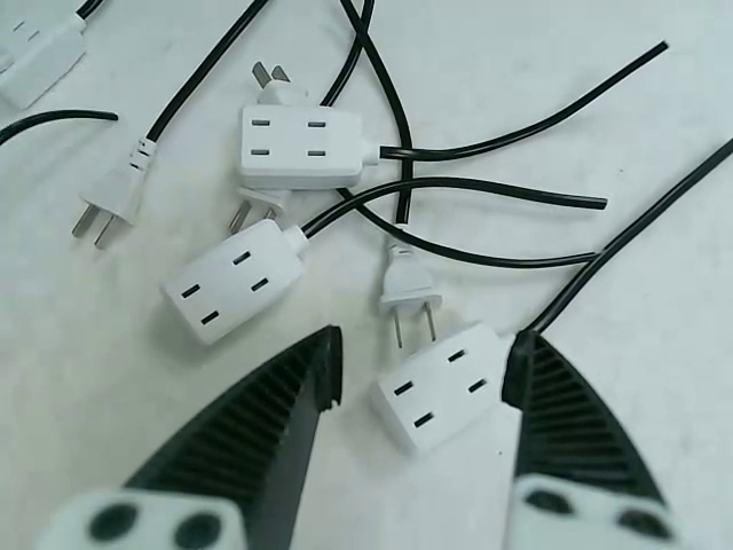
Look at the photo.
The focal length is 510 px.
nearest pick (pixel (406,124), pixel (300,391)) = pixel (300,391)
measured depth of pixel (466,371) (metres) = 0.18
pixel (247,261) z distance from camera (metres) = 0.19
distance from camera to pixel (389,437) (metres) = 0.19
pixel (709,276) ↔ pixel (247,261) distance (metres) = 0.18
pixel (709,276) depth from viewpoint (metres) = 0.21
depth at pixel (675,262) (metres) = 0.21
